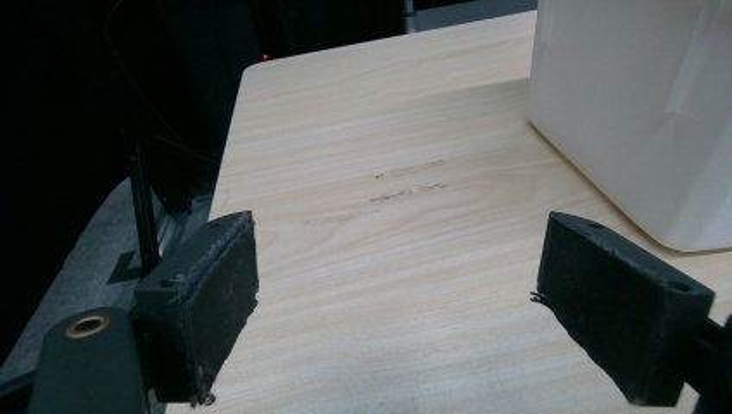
the surface at (118, 202) observed depth	112.9 cm
the surface at (596, 269) observed depth	8.1 cm
the surface at (88, 282) observed depth	94.1 cm
the surface at (584, 71) observed depth	22.2 cm
the surface at (235, 199) observed depth	28.0 cm
the surface at (147, 240) observed depth	95.7 cm
direct distance the surface at (378, 102)–the surface at (118, 202)	108.5 cm
distance between the surface at (235, 199) and the surface at (88, 282)	91.7 cm
